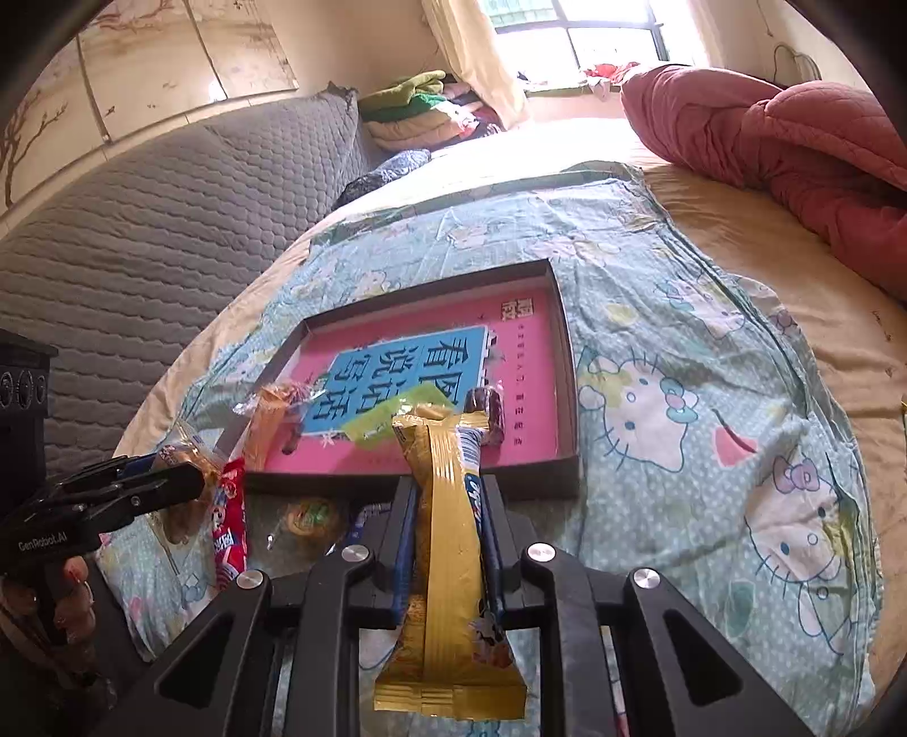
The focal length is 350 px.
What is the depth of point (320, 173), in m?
1.056
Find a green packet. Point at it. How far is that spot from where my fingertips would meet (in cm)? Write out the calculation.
Where the fingertips would meet: pixel (452, 493), depth: about 12.9 cm
Green packet: pixel (369, 428), depth: about 23.9 cm
Forward = object depth - fingertip depth = 23.9 - 12.9 = 11.0 cm
Right of the fingertips: about -5.6 cm
Down from the fingertips: about -1.5 cm
Distance = sqrt(forward^2 + right^2 + down^2) = sqrt(11.0^2 + (-5.6)^2 + (-1.5)^2) = 12.4 cm
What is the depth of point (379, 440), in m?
0.226
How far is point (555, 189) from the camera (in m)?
0.529
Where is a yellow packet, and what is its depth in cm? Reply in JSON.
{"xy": [452, 664], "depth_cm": 6.4}
